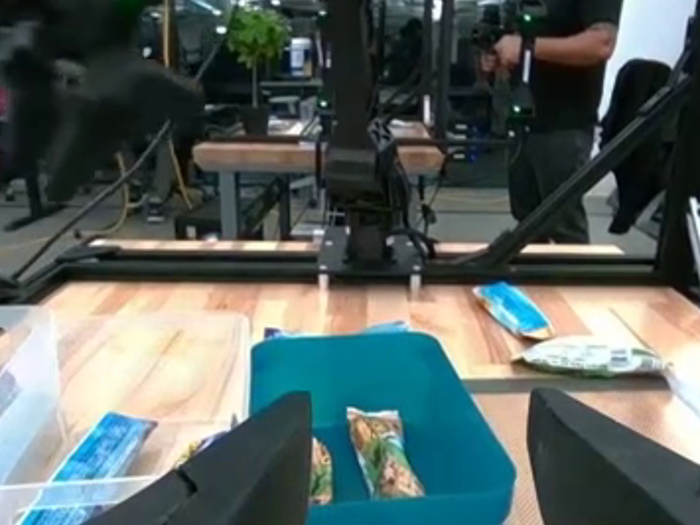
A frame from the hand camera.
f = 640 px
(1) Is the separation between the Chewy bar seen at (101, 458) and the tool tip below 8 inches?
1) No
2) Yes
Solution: 1
